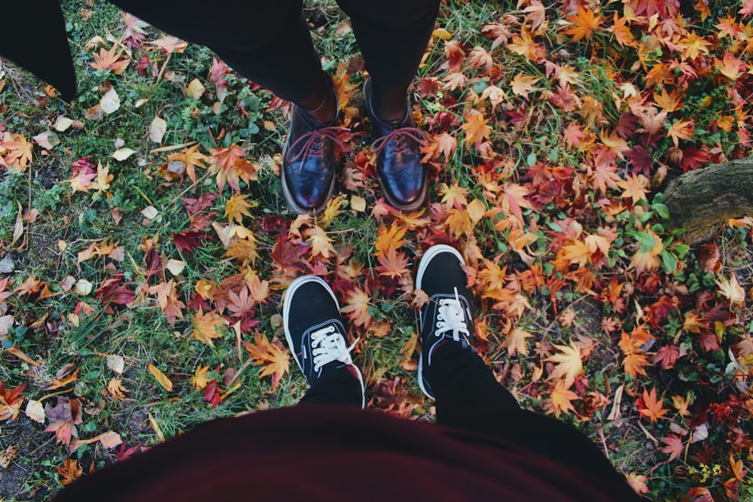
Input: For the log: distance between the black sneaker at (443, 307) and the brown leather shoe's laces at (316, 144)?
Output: 35.4 centimeters
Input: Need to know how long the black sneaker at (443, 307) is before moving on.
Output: 26.5 centimeters
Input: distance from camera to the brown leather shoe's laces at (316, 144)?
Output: 81.4 centimeters
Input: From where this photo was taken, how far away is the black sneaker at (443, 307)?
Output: 82.0 centimeters
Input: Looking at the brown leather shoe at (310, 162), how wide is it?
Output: 8.9 centimeters
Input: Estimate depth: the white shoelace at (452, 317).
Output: 80.9 centimeters
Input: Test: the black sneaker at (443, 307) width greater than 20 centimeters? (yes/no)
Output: no
